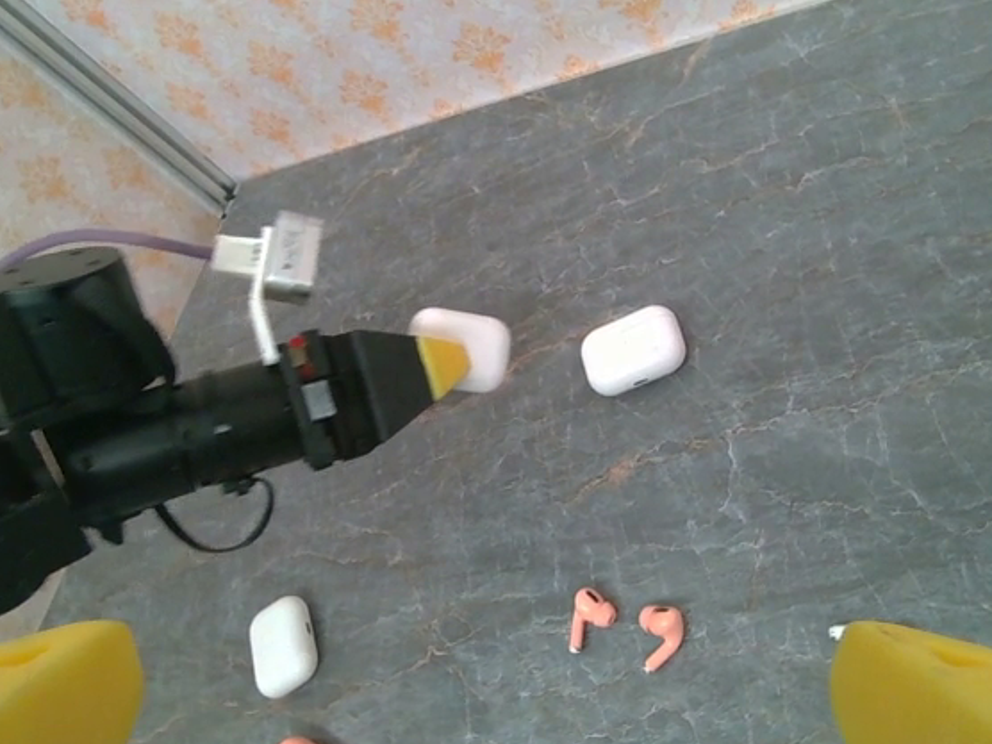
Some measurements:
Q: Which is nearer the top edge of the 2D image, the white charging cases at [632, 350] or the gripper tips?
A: the white charging cases at [632, 350]
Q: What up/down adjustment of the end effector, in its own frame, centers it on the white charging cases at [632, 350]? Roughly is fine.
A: 8 cm down
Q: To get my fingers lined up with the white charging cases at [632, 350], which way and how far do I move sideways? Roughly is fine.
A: 9 cm to the right
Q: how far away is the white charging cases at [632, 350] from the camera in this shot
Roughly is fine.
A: ~40 cm
